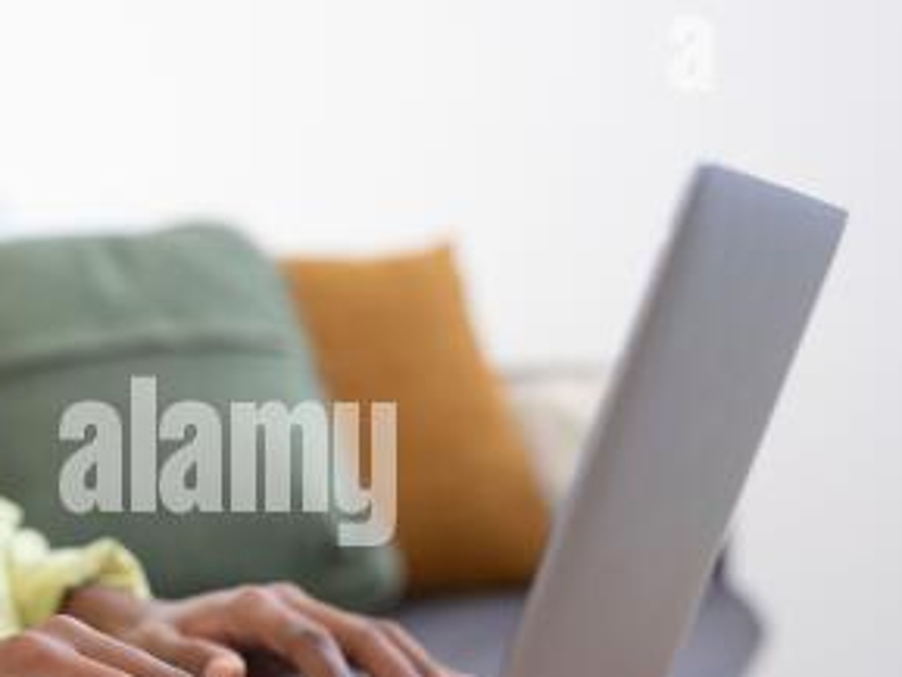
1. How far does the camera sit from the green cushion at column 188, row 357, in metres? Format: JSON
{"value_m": 2.07}
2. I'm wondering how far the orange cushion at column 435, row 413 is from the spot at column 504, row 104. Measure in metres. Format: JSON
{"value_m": 0.72}
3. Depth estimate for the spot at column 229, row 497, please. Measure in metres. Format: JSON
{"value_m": 2.00}
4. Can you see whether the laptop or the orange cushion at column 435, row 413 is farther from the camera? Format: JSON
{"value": "orange cushion"}
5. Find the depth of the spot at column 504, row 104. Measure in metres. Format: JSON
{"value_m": 2.94}
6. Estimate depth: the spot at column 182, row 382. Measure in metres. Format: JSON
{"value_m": 2.04}
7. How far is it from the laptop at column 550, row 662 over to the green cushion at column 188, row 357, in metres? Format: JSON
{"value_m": 1.02}
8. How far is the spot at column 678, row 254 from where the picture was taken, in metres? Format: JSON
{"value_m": 1.02}
